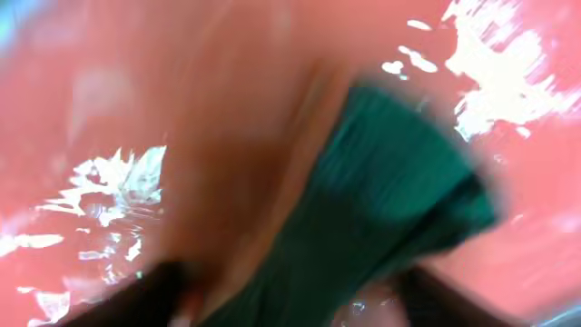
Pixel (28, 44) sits seven centimetres from the camera.
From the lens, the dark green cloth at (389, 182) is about eight centimetres away.
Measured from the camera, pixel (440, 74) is seven centimetres away.
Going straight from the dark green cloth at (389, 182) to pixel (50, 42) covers nine centimetres.
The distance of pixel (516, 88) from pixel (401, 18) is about four centimetres.
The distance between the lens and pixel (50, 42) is seven centimetres.
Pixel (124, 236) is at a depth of nine centimetres.
